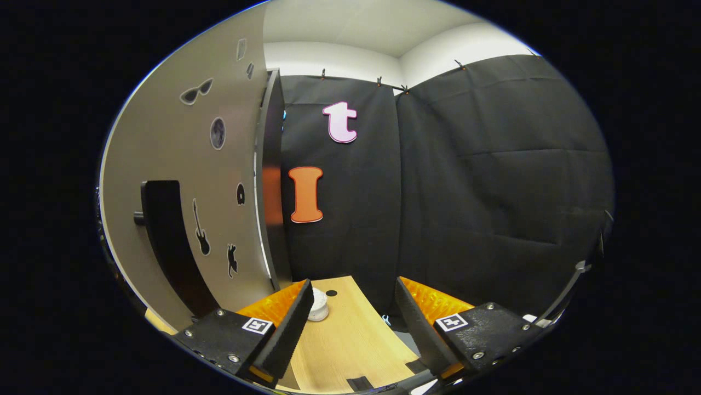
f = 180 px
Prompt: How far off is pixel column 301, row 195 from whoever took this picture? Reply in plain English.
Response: The range from the camera to pixel column 301, row 195 is 805 mm.

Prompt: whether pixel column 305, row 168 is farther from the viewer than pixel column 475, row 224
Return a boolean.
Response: true

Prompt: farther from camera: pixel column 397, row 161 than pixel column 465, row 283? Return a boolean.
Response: true

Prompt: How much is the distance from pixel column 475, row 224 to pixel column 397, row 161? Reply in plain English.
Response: Pixel column 397, row 161 lies at a distance from pixel column 475, row 224 of about 565 mm.

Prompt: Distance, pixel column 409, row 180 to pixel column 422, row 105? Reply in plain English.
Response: The vector from pixel column 409, row 180 to pixel column 422, row 105 has a length of 516 mm.

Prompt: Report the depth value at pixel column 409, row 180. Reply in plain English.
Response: From the viewpoint of this photo, pixel column 409, row 180 is 961 mm away.

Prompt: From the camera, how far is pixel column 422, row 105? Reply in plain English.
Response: Looking through the camera, pixel column 422, row 105 is about 803 mm away.

